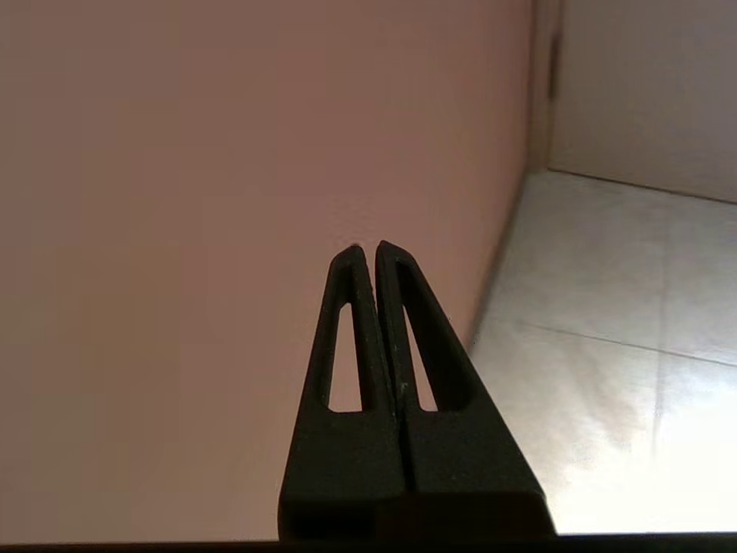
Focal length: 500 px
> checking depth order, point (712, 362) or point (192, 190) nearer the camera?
point (192, 190)
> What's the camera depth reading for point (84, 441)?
220 millimetres
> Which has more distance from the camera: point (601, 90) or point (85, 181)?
point (601, 90)
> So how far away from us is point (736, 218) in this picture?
1095 millimetres
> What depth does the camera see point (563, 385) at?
872 millimetres
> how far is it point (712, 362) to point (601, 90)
588 millimetres
